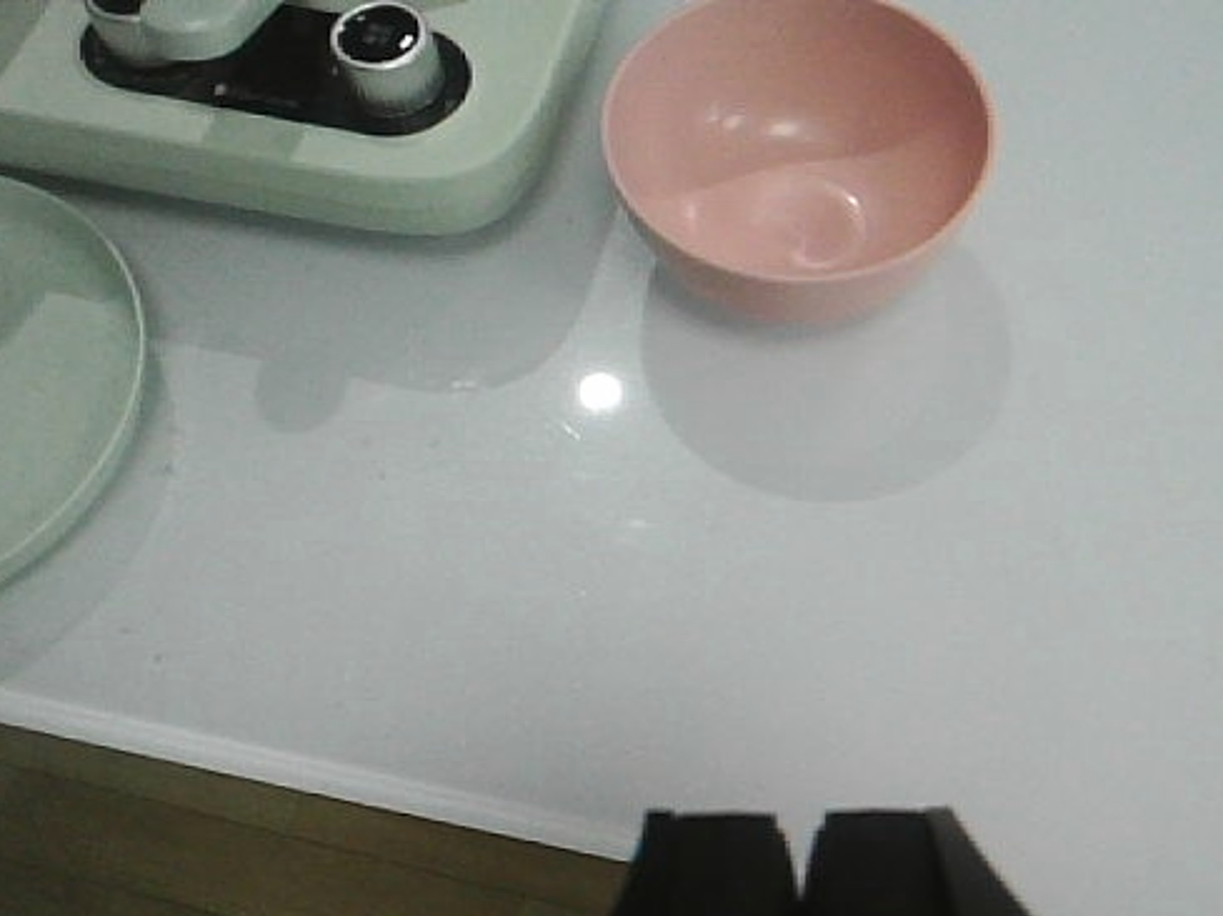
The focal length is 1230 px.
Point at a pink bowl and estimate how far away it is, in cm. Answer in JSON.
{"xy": [799, 143], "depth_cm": 46.3}
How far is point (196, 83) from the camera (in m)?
0.41
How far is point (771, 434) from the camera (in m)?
0.43
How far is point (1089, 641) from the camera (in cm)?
40.4
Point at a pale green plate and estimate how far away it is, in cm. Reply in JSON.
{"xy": [66, 326], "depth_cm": 43.6}
